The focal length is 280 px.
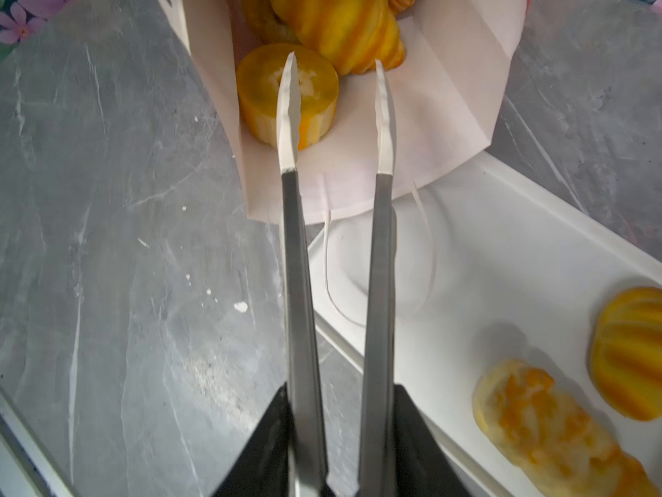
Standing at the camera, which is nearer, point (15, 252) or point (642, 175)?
point (642, 175)

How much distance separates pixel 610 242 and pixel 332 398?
0.893ft

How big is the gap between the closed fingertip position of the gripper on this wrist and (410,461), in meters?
0.03

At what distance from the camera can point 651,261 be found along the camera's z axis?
22.5 cm

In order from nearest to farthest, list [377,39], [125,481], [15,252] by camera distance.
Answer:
[377,39]
[125,481]
[15,252]

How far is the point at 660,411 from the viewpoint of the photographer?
0.610 feet

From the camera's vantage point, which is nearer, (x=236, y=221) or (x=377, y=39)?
(x=377, y=39)

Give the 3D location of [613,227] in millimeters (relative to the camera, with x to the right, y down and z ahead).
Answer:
(259, -18, 245)

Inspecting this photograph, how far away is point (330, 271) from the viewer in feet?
0.86

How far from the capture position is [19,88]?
0.37 meters

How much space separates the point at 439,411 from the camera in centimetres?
22.5

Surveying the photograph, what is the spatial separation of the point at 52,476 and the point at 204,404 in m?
0.14

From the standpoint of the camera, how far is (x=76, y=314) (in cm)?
28.4

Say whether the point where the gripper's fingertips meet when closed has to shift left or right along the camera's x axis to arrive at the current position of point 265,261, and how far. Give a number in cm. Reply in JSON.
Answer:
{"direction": "left", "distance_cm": 6.6}

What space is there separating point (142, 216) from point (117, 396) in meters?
0.16

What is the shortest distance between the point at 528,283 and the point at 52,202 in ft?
1.63

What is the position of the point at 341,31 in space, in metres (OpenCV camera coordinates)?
(0.008, -0.159, 0.212)

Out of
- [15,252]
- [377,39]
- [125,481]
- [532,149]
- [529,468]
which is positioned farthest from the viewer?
[15,252]

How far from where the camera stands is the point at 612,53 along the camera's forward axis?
11.33 inches

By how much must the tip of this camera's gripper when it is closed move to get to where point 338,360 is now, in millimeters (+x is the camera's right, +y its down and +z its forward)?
(5, 43, 150)

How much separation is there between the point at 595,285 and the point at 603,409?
9.2 centimetres

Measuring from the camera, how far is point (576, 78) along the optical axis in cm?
28.5

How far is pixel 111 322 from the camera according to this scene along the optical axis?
10.94 inches

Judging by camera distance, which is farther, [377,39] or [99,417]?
[99,417]

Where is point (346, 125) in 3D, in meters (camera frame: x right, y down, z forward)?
(0.015, -0.106, 0.251)

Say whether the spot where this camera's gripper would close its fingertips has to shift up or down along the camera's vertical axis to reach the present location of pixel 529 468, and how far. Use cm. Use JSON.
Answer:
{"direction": "down", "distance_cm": 8.5}

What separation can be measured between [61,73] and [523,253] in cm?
57.9
